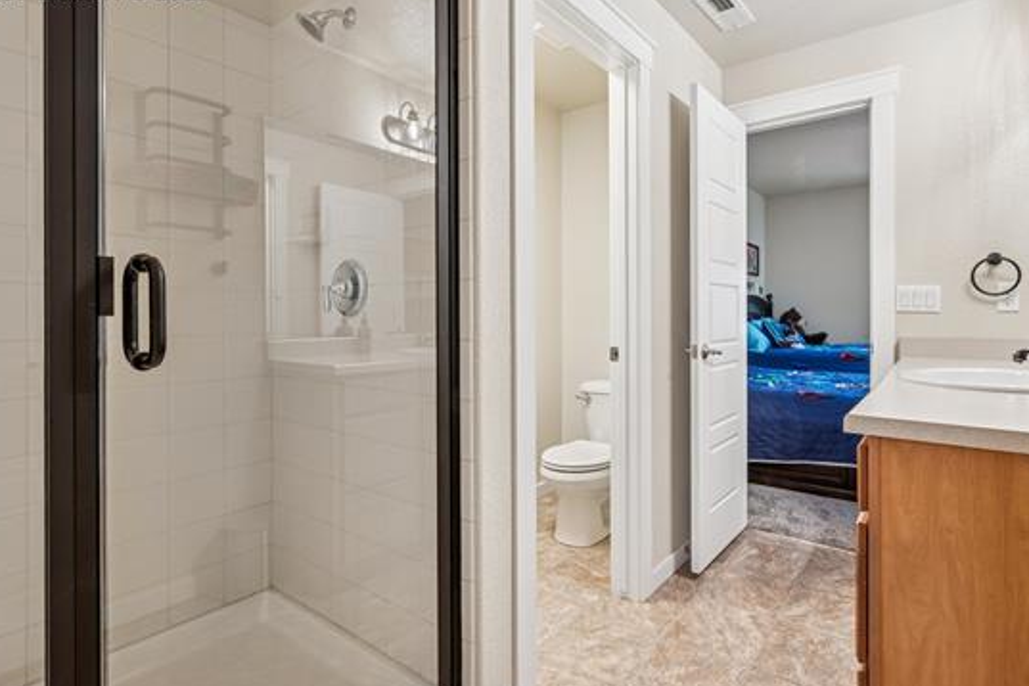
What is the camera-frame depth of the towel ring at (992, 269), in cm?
201.3
